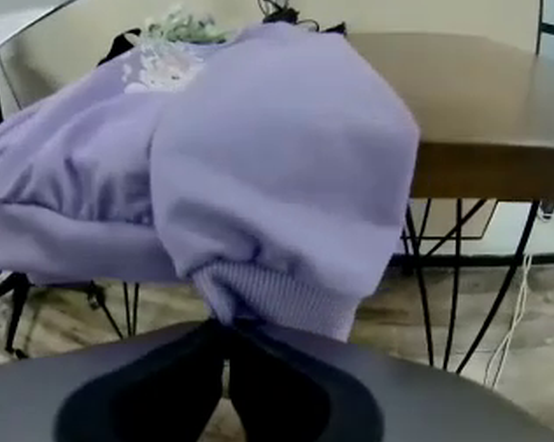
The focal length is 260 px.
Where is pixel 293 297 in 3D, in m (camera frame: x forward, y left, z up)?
(0.111, -0.007, -0.032)

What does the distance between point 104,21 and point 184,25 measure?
0.355 metres

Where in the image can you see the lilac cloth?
(267, 158)

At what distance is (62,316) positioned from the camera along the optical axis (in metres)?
0.828

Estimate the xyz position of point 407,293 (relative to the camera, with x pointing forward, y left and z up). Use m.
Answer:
(0.875, -0.447, -0.250)

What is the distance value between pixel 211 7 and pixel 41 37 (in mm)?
650

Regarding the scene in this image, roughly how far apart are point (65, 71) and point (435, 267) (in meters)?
1.481

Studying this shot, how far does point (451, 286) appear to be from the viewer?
2.854ft

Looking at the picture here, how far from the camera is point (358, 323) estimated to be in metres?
0.816

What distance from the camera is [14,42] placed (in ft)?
1.810

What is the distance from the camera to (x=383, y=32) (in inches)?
19.85

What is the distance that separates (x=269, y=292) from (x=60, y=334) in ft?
3.700

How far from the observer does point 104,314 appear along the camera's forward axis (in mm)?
844

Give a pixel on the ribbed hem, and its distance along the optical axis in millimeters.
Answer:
(276, 290), 110 millimeters

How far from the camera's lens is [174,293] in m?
0.920

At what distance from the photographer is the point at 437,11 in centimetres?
46.3
